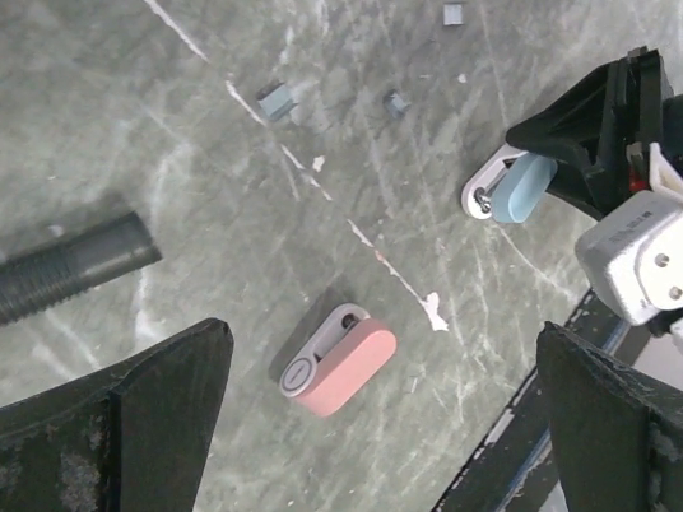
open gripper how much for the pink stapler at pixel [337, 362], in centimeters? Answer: 4.2 centimeters.
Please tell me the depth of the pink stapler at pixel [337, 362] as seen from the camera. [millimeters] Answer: 299 millimeters.
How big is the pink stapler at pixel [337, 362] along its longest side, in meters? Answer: 0.061 meters.
